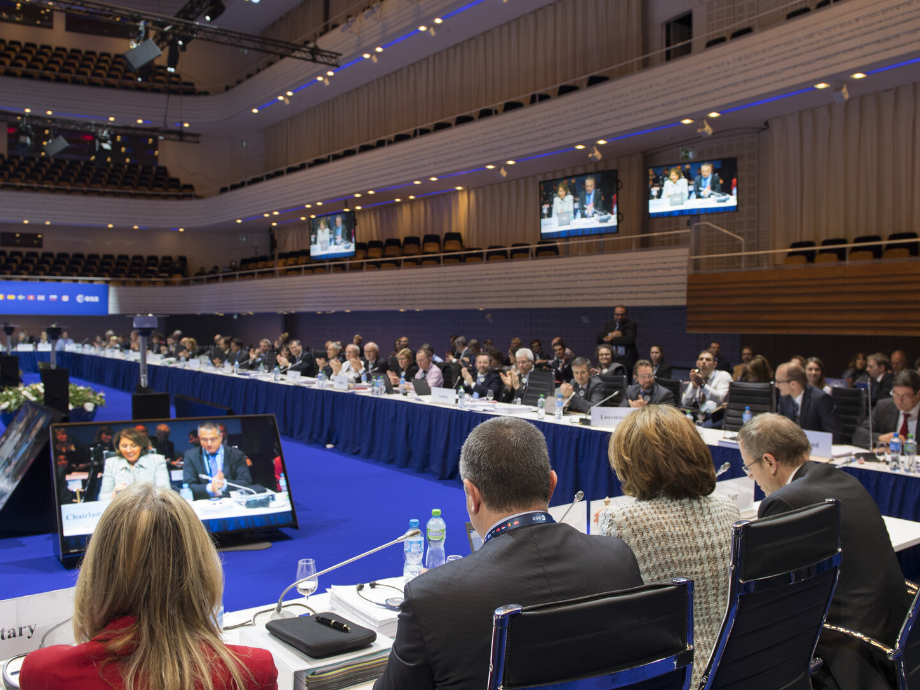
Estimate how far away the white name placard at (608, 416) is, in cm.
540.2
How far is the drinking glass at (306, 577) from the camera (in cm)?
214.3
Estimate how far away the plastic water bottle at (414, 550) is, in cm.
229.7
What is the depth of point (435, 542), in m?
2.305
